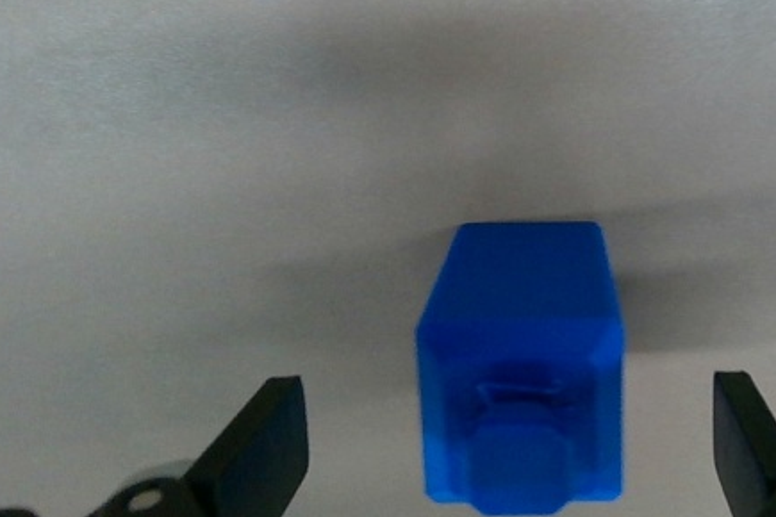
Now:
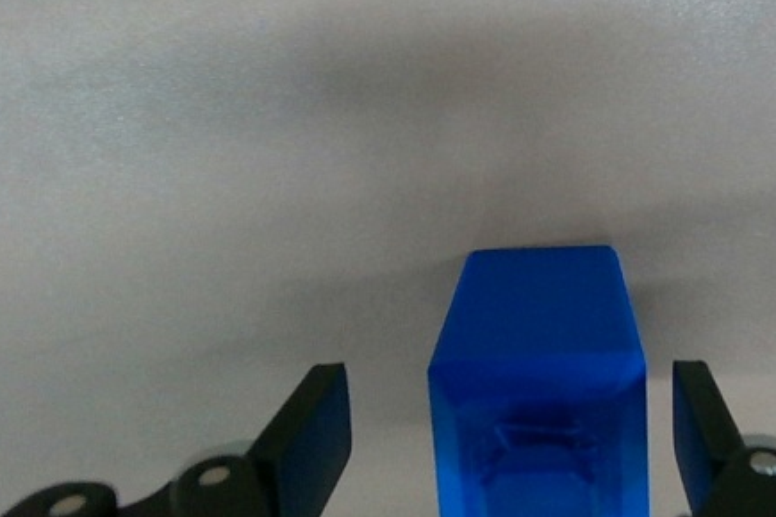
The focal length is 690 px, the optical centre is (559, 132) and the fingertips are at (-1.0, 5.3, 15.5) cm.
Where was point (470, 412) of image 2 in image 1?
[454, 370]
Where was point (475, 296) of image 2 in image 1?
[463, 264]
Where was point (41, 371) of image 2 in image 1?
[42, 330]
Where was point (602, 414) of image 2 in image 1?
[579, 374]
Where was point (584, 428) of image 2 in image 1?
[562, 388]
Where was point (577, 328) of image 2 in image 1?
[560, 296]
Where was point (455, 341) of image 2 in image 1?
[443, 305]
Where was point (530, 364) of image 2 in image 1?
[514, 326]
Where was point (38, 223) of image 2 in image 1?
[41, 186]
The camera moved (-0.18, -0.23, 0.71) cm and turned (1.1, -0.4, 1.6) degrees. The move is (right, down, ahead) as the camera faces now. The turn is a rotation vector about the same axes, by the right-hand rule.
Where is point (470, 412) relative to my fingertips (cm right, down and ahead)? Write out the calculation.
Match in image 1: (454, 370)
Lens distortion: small
With the camera's turn undone = (454, 370) rotated by (-1.1, 0.4, -1.6) degrees = (465, 387)
Disparity in y = 387 − 412 = -25 px
Pixels from centre = 387 − 132 = 255 px
Depth = (focal length × move down − pixels from centre × move ahead) ÷ disparity = (690 × (-0.23) − 255 × 0.71) ÷ (-25) = (-158.7 − 181.05) ÷ (-25) = -339.75 ÷ (-25) = 13.6 cm
Right of the camera = (x − centre x) × depth ÷ focal length = (470 − 559) × 13.6 ÷ 690 = -1.8 cm
Down from the camera = (y − centre y) × depth ÷ focal length = (412 − 132) × 13.6 ÷ 690 = 5.5 cm
From the fingertips = (right, down, depth) − fingertips = (-1.8, 5.5, 13.6) − (-1.0, 5.3, 15.5) = (-0.8, 0.2, -1.9) cm
Between the fingers? yes
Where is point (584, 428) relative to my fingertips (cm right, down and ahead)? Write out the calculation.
Match in image 1: (562, 388)
Lens distortion: small
With the camera's turn undone = (562, 388) rotated by (-1.1, 0.4, -1.6) degrees = (574, 403)
Disparity in y = 403 − 428 = -25 px
Pixels from centre = 403 − 132 = 271 px
Depth = (focal length × move down − pixels from centre × move ahead) ÷ disparity = (690 × (-0.23) − 271 × 0.71) ÷ (-25) = (-158.7 − 192.41) ÷ (-25) = -351.11 ÷ (-25) = 14.0 cm
Right of the camera = (x − centre x) × depth ÷ focal length = (584 − 559) × 14.0 ÷ 690 = 0.5 cm
Down from the camera = (y − centre y) × depth ÷ focal length = (428 − 132) × 14.0 ÷ 690 = 6.0 cm
From the fingertips = (right, down, depth) − fingertips = (0.5, 6.0, 14.0) − (-1.0, 5.3, 15.5) = (1.5, 0.7, -1.5) cm
Between the fingers? yes
